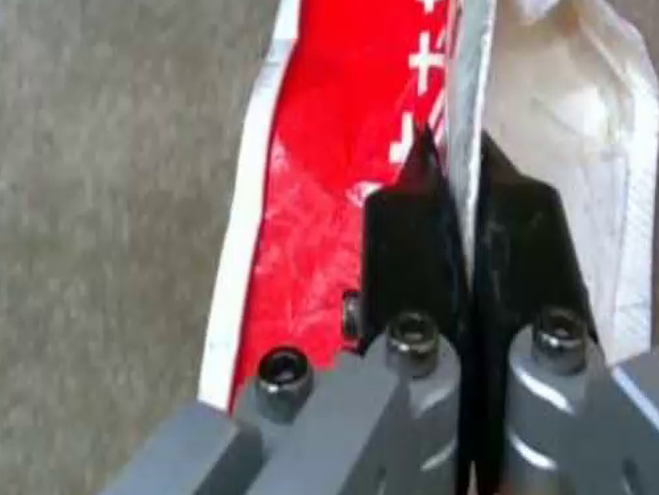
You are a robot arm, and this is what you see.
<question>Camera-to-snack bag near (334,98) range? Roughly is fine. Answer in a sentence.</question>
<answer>The snack bag near (334,98) sits about 0.17 m away.</answer>
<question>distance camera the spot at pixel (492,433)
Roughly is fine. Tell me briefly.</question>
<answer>0.10 m, roughly.</answer>
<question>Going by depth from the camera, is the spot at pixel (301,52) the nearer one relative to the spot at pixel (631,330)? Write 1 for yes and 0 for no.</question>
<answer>0</answer>
